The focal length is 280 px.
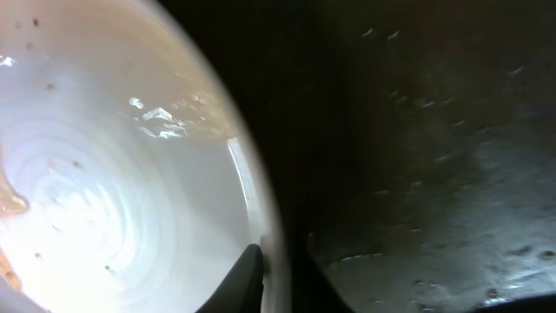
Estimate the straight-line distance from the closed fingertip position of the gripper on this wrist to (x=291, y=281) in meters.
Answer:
0.009

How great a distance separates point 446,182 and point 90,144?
5.19 inches

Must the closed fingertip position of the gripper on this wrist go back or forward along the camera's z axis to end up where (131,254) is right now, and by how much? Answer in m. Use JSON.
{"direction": "forward", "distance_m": 0.031}

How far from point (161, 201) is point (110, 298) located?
66 mm

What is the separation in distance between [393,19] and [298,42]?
0.98 inches

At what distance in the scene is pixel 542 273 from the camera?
0.07 metres

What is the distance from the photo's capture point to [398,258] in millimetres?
87

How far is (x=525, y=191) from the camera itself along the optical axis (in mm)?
70

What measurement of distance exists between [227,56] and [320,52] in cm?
2.9

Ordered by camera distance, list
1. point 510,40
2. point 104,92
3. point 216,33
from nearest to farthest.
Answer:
point 510,40, point 216,33, point 104,92

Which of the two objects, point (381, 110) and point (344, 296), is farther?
point (344, 296)

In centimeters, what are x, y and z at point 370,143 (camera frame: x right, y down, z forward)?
(2.7, -0.3, 8.0)

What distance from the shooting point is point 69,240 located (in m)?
0.14

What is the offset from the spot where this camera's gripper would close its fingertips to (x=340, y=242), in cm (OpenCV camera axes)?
(2.1, -0.6, -0.3)

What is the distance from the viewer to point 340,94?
79 millimetres

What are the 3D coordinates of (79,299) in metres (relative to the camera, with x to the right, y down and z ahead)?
(-0.100, 0.074, 0.142)

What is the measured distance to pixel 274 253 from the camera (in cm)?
10.0

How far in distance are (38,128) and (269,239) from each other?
0.373 feet

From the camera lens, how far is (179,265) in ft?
0.39

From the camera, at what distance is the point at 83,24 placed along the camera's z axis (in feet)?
0.34

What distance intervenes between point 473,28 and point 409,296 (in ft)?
0.26

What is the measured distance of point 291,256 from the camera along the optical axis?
99 millimetres

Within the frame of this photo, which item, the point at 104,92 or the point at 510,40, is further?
the point at 104,92

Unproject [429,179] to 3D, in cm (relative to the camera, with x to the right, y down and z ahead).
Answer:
(4.2, 0.7, 7.7)

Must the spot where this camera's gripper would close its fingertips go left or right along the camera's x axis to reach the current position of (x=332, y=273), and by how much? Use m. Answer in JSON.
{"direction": "right", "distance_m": 0.020}

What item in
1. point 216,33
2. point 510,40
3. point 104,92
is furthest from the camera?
point 104,92

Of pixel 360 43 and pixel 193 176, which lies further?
pixel 193 176
